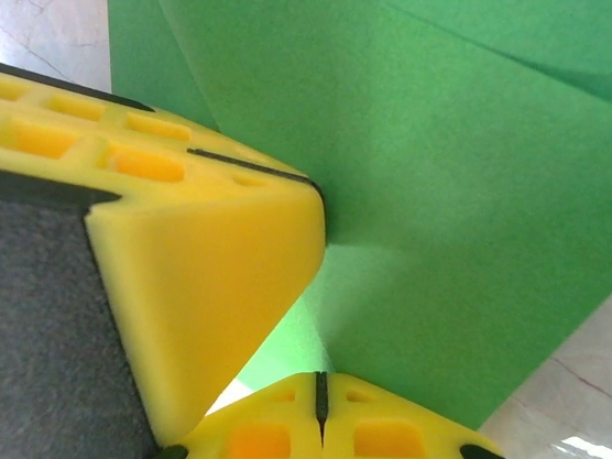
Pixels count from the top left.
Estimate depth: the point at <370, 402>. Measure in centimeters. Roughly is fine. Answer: 8 centimeters
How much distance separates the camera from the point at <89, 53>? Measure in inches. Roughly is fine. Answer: 4 inches
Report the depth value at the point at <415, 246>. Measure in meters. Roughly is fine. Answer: 0.07 meters
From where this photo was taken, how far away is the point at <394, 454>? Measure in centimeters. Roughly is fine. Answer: 7 centimeters
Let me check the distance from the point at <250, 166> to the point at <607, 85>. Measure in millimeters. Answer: 49 millimeters
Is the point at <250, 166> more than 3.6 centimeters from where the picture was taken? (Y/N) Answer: Y
